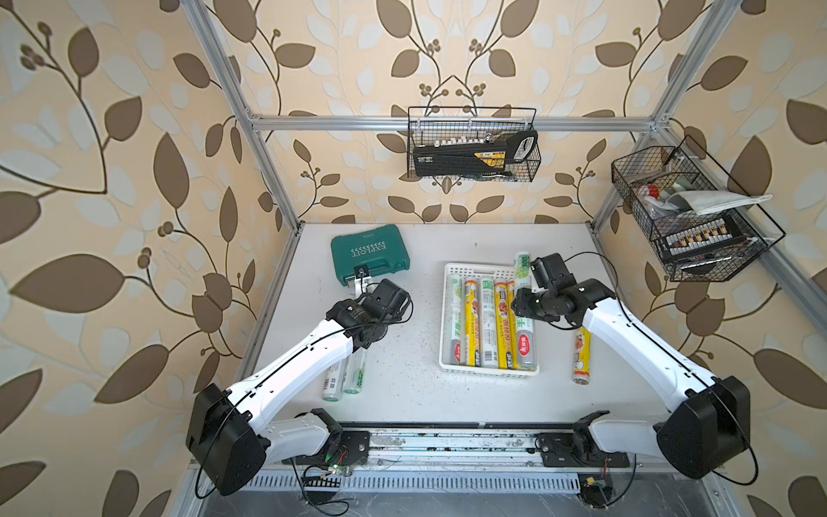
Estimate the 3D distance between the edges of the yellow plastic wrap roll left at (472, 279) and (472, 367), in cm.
27.5
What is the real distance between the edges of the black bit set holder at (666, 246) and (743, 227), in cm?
13.2
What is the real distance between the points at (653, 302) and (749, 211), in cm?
37.7
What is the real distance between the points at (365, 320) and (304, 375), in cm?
12.6
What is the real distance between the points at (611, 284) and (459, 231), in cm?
55.4
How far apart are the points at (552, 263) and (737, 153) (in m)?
0.496
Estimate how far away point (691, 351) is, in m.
0.827
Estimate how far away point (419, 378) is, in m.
0.868
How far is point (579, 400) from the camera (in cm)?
84.3
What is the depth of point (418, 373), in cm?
87.7
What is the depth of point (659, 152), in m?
0.935
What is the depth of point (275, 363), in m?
0.465
